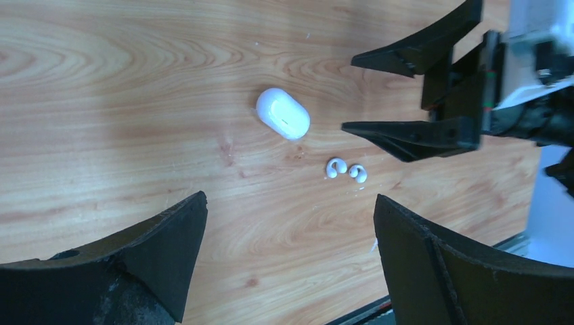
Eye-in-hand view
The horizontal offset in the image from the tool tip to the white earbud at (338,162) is 6.1cm to the right.
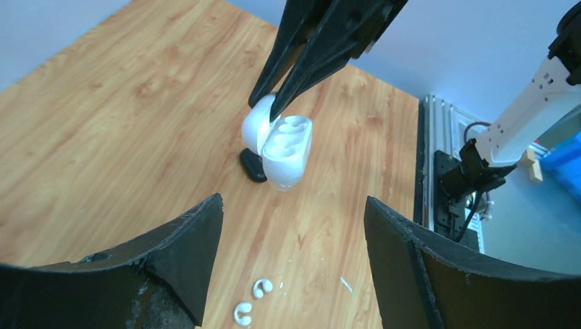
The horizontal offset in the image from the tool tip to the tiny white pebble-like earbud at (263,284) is 4.4cm to the left.
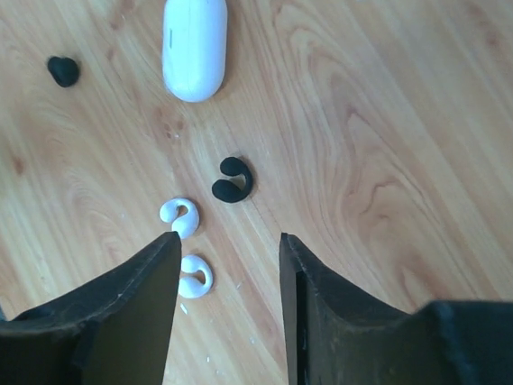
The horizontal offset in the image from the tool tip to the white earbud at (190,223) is 2.7cm to the left.
